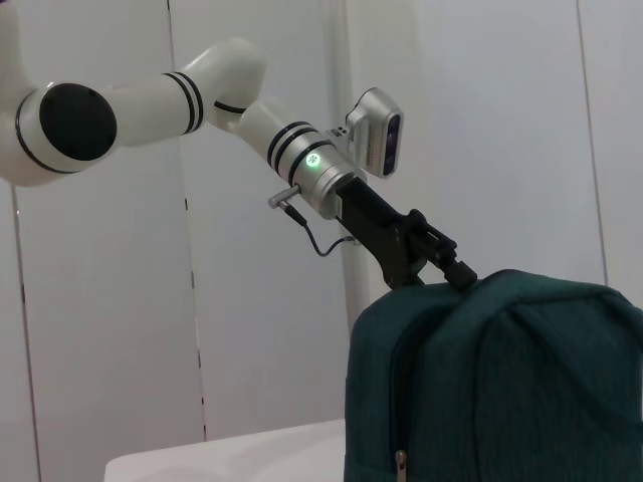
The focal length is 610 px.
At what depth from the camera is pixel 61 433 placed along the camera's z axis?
132.4 cm

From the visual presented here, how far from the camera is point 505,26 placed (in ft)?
2.712

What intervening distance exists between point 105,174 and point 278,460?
0.932m

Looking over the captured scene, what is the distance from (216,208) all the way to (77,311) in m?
0.377

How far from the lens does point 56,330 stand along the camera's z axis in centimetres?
133.6

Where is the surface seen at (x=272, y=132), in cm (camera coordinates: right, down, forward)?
(-5.5, -11.1, 60.5)

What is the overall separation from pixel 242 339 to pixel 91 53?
725mm

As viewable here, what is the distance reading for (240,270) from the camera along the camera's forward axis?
1.404m

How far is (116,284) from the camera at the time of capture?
1.366m

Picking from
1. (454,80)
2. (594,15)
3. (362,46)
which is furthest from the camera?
(362,46)

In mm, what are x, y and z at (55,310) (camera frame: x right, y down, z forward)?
(-594, 148, 1338)

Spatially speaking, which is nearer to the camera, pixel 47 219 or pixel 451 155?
pixel 451 155

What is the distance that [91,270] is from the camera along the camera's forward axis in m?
1.358

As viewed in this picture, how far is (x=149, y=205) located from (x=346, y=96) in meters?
0.506

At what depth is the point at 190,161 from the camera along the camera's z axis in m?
1.395

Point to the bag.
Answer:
(502,382)

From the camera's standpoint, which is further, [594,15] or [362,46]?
[362,46]

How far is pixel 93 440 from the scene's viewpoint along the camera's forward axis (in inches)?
52.56
